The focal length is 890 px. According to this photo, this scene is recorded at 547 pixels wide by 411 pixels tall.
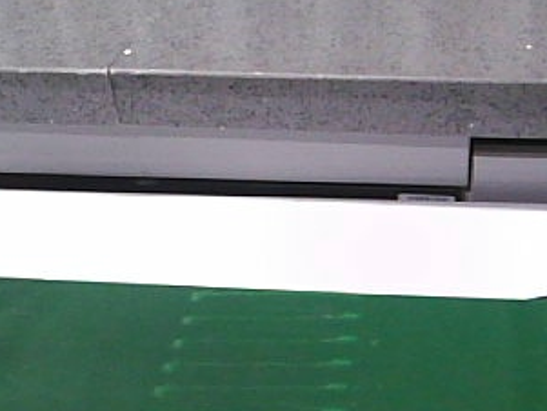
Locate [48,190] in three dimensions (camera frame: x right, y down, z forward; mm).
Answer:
(-160, -10, 664)

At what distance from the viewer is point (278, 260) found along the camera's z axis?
562mm

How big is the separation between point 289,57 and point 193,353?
0.816 ft

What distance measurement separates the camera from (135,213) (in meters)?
0.62

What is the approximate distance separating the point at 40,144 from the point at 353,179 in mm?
217

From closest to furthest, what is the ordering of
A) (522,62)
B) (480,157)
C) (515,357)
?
1. (515,357)
2. (522,62)
3. (480,157)

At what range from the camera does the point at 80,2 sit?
0.69 meters

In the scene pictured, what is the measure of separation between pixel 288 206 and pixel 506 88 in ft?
0.55

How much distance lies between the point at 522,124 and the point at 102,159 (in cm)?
28.9

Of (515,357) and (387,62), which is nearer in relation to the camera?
(515,357)

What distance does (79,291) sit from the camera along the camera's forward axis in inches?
17.33

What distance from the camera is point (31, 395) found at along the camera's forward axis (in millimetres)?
386

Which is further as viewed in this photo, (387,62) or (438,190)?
(438,190)

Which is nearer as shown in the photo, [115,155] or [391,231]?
[391,231]

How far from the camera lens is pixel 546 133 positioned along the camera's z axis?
1.785 feet

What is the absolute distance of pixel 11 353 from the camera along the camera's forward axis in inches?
16.11

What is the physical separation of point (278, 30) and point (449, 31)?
0.12 meters

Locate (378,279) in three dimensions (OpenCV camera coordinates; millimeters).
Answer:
(64, 45, 538)

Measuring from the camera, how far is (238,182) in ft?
2.09

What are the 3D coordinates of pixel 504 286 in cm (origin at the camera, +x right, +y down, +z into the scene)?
(13.7, 4.8, 52.0)

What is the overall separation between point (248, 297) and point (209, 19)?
0.915ft

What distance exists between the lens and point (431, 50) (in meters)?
0.58

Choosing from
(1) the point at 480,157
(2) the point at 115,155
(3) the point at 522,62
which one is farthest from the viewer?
(2) the point at 115,155
